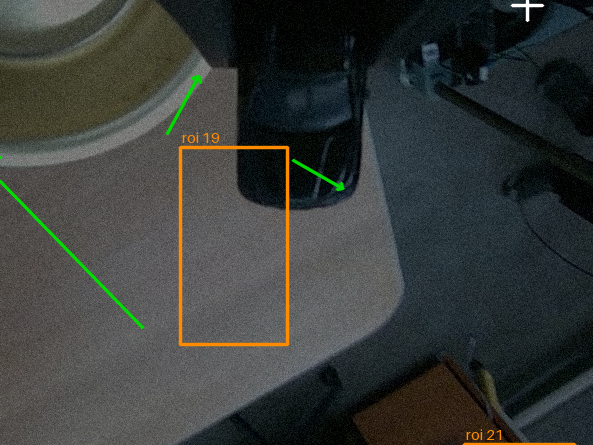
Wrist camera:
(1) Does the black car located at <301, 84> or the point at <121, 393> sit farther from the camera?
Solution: the point at <121, 393>
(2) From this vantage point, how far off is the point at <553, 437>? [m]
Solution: 2.534 m
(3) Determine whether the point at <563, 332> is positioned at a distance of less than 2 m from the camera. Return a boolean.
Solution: false
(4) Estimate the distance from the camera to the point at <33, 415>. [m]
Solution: 0.380 m
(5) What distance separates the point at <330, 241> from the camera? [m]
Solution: 0.415 m
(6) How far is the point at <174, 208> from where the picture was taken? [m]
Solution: 0.330 m
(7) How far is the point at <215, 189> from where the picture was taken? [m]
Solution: 0.337 m
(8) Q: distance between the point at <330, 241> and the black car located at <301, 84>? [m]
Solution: 0.312 m
